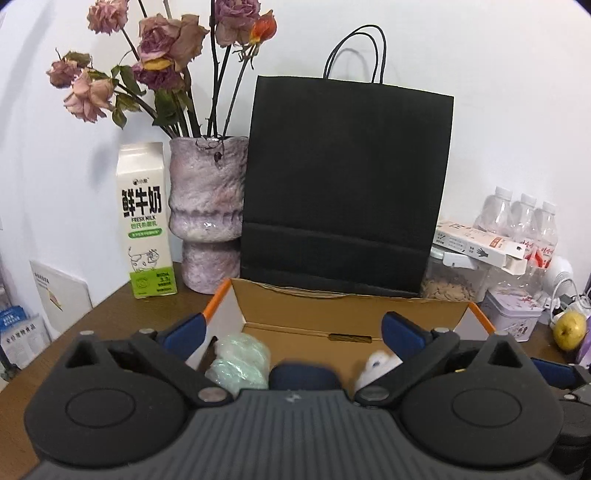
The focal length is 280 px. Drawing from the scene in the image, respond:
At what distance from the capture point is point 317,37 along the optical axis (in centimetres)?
35.5

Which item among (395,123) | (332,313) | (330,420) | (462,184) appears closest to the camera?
(330,420)

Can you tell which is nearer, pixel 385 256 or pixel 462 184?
pixel 385 256

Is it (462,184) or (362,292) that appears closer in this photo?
(362,292)

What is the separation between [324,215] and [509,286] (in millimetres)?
365

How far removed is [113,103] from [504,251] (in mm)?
559

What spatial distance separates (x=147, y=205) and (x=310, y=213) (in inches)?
8.92

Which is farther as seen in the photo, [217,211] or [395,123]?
[217,211]

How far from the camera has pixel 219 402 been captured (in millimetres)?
56

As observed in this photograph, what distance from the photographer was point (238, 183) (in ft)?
1.217

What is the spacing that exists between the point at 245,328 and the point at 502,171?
0.491 metres

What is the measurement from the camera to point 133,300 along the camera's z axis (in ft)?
1.237

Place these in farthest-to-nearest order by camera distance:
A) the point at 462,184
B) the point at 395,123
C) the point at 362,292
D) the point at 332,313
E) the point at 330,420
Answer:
the point at 462,184, the point at 362,292, the point at 332,313, the point at 395,123, the point at 330,420

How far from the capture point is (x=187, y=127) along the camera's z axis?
0.335 meters

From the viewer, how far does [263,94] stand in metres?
0.312

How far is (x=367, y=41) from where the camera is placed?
34.4 cm

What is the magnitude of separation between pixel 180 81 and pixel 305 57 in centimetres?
22.0

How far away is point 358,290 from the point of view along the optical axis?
14.40 inches

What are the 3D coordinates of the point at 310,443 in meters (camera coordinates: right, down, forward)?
(0.003, 0.039, 0.044)

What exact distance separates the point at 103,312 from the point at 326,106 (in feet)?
1.395

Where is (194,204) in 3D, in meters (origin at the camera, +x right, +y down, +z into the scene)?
(-0.135, -0.057, 0.353)

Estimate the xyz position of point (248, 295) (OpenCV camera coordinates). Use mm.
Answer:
(-58, 61, 340)

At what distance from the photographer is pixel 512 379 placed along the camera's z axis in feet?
0.168
